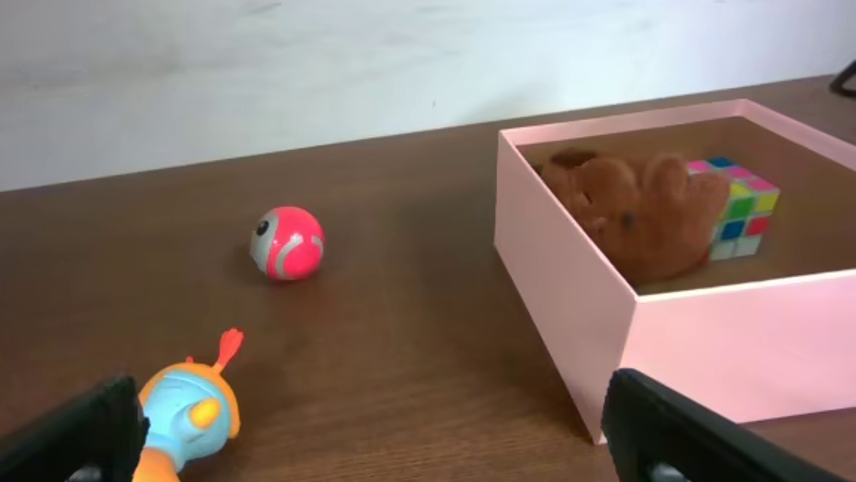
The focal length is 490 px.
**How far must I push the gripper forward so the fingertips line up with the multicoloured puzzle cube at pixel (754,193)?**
9.3 in

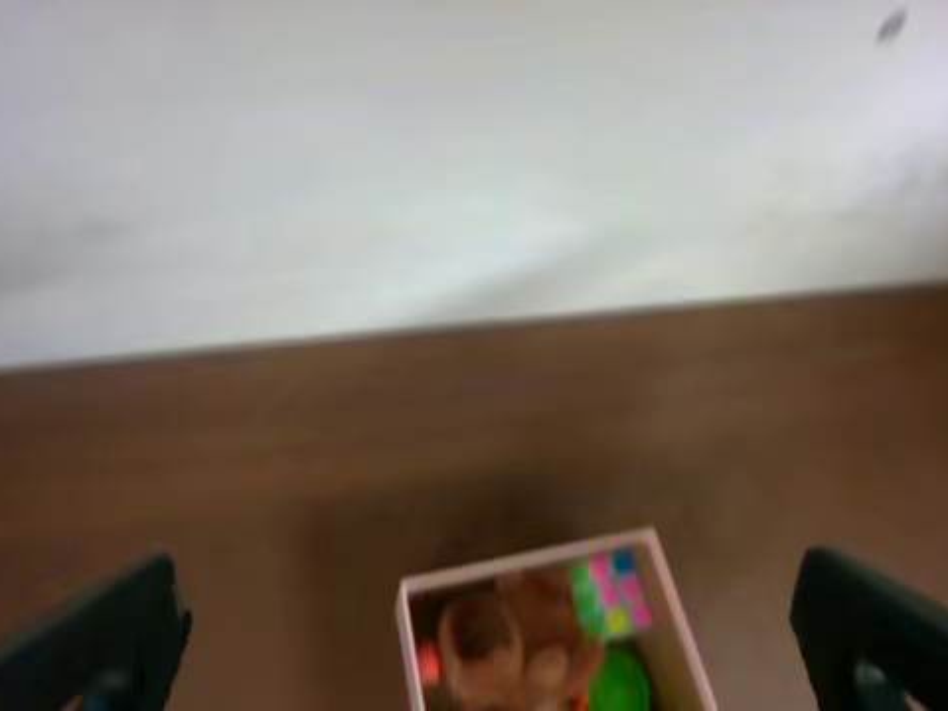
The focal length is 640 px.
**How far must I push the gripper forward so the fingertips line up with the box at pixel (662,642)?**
10.0 in

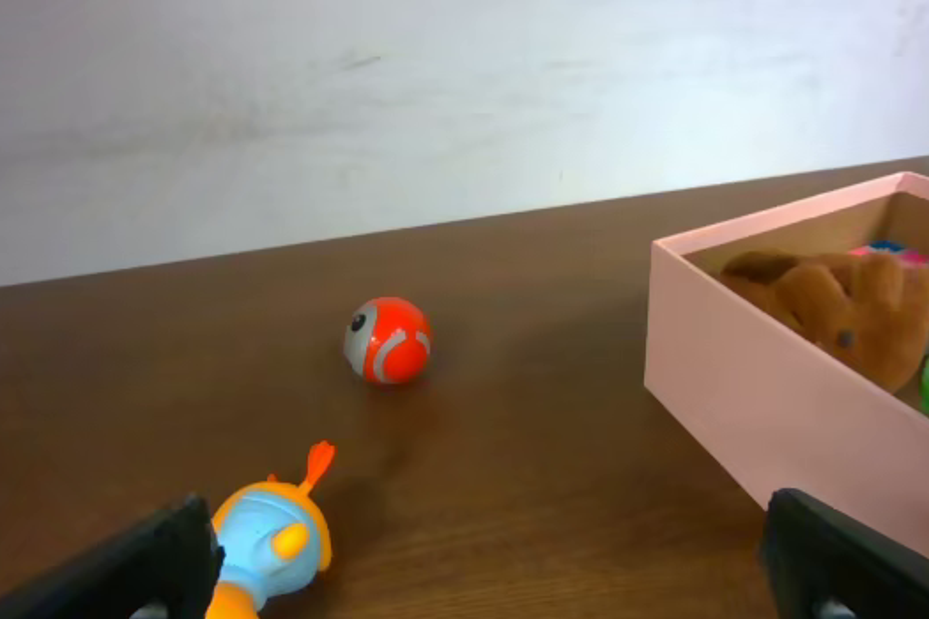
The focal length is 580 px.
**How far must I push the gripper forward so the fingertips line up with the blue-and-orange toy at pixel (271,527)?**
4.3 in

